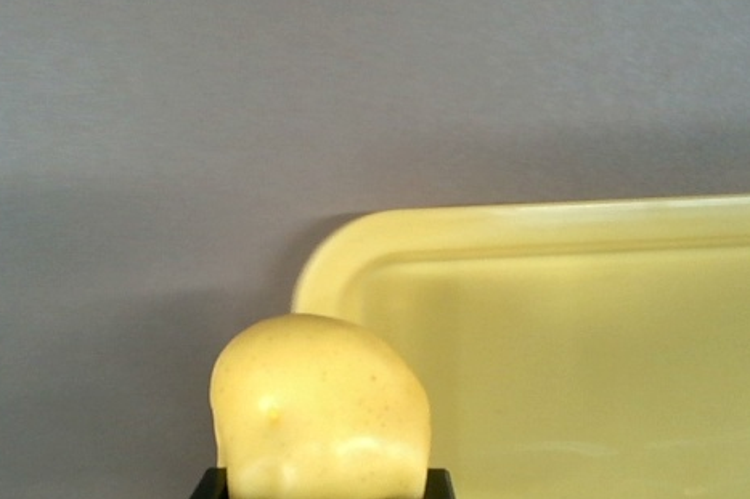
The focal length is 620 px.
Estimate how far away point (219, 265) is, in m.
0.235
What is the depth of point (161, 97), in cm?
21.9
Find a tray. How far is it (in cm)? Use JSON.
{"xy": [644, 368], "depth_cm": 25.0}
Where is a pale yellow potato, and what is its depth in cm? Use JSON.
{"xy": [320, 408], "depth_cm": 14.0}
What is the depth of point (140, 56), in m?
0.215
